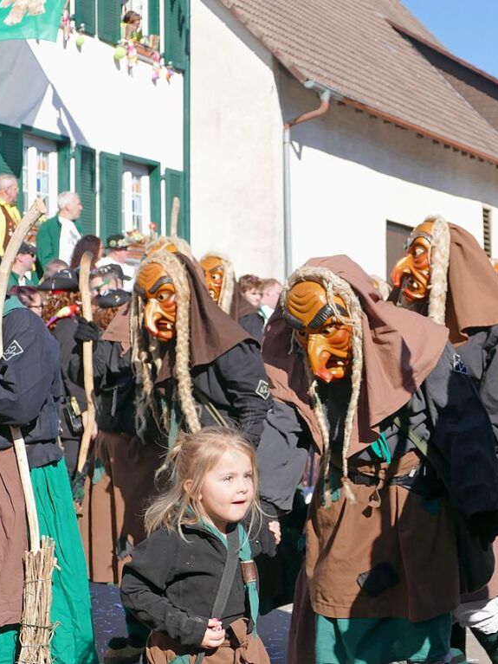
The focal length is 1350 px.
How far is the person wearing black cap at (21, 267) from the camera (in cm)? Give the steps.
Edge pixels: (23, 242), (26, 286)
Physical span ≈ 31.2 cm
Apparent span = √((26 − 23)² + (286 − 242)²) = 44 px
Distance from the camera = focal length × physical span / apparent span = 1350 × 31.2 / 44 = 957.3 cm
